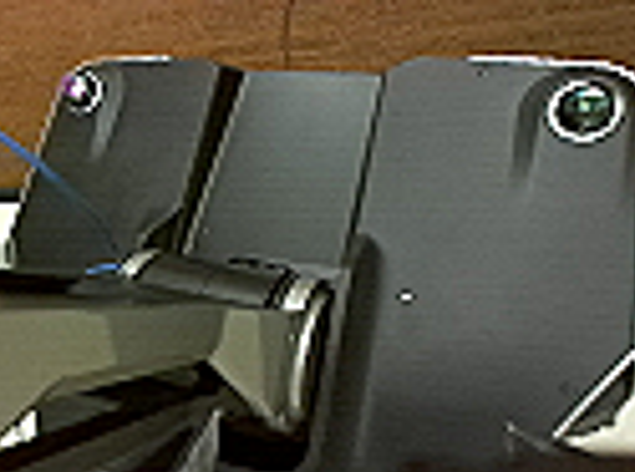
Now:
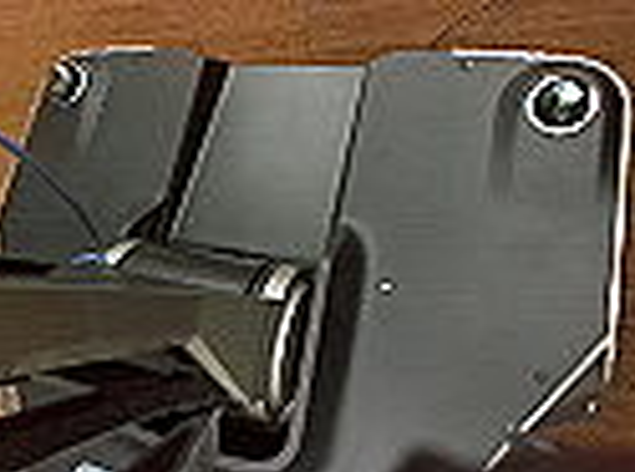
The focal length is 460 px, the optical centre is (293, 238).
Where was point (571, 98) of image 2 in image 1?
[595, 103]
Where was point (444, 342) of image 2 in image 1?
[465, 354]
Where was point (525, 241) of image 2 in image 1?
[548, 250]
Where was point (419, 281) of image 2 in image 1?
[439, 291]
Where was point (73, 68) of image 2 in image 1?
[89, 78]
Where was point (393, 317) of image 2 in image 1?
[413, 328]
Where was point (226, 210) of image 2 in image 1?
[242, 219]
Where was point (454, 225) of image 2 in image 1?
[475, 234]
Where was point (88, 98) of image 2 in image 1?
[104, 108]
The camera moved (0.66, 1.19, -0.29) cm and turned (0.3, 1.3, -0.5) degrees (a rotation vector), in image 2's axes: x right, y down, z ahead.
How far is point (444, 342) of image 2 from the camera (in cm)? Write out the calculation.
Same point in image 1: (465, 354)
Lens distortion: small
Without the rotation = (465, 354) rotated by (-0.3, -1.3, 0.5) degrees = (452, 357)
Disparity in y = 357 - 342 = 15 px
Pixels from centre = 357 - 238 = 119 px
Depth = (focal length * move down - pixels from centre * move ahead) / disparity = (460 * 1.19 - 119 * (-0.29)) / 15 = (547.4 - (-34.51)) / 15 = 581.91 / 15 = 38.8 cm
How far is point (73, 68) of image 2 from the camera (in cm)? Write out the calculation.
Same point in image 1: (89, 78)
Lens distortion: small
Without the rotation = (89, 78) rotated by (-0.3, -1.3, 0.5) degrees = (78, 77)
Disparity in y = 77 - 68 = 9 px, too small to triangulate
Depth ~ 55.4 cm
